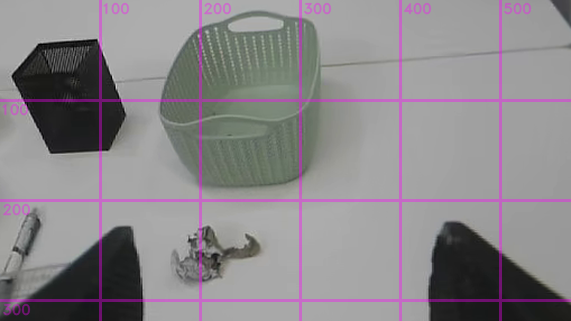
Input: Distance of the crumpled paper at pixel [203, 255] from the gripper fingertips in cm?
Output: 37.2 cm
